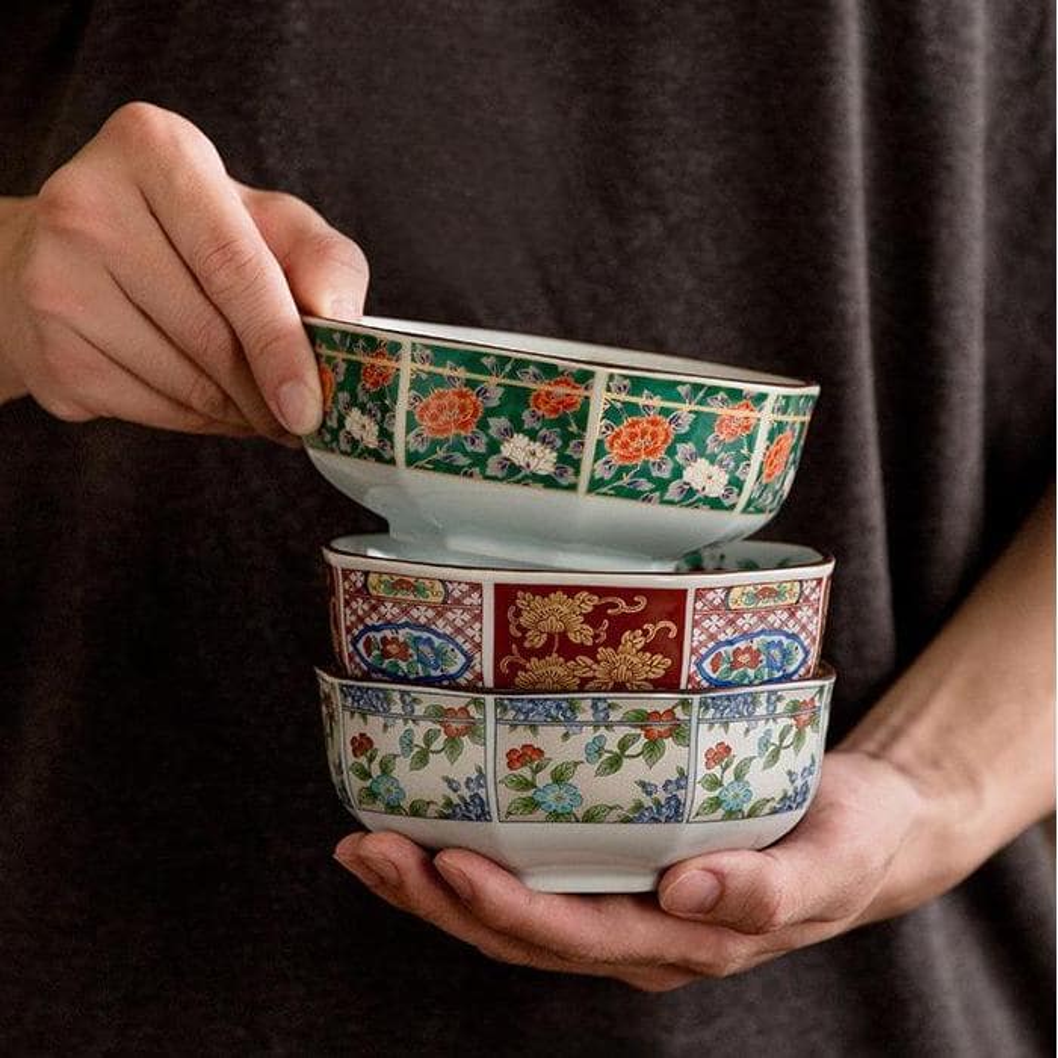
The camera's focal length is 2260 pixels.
Could you tell me whether the stack of bowls at (569, 603) would fit into a gap 9 cm wide? Write 1 for yes and 0 for no.
Answer: 0
